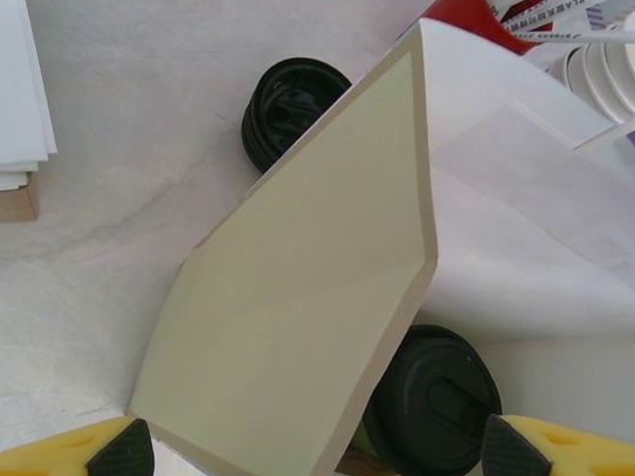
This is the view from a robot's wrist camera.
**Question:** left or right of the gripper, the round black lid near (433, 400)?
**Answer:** right

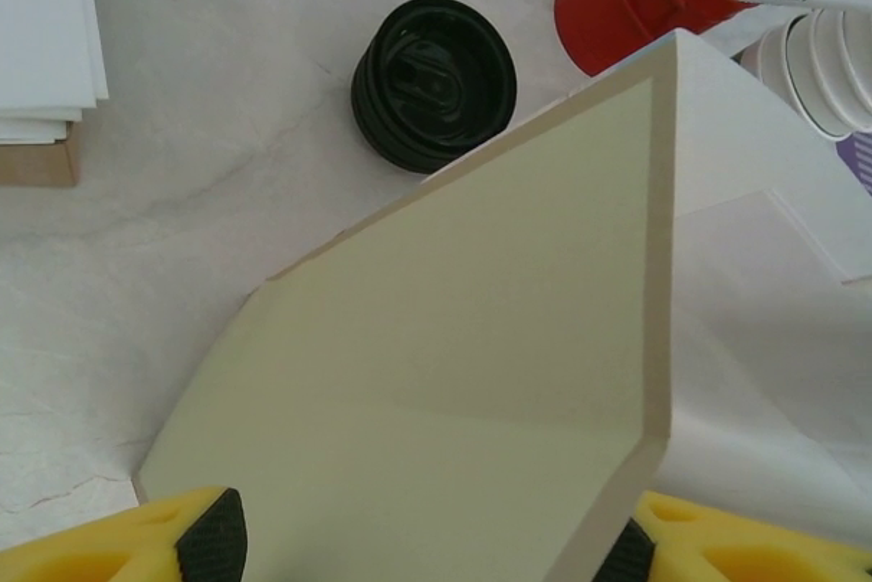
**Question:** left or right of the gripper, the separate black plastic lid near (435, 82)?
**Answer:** right

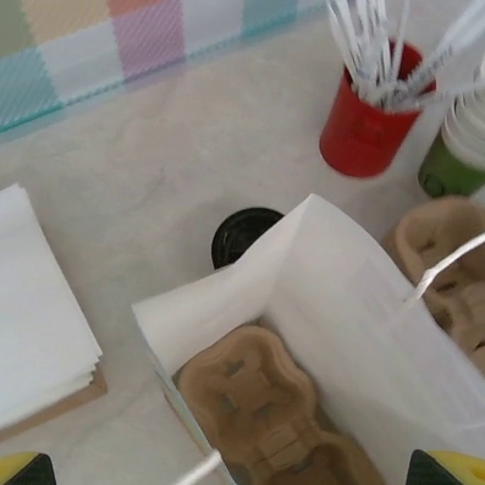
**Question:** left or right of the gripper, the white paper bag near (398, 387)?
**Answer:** right

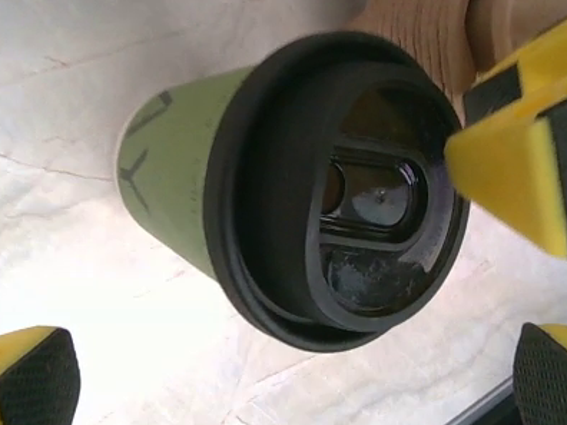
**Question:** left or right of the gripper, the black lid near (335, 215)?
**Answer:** right

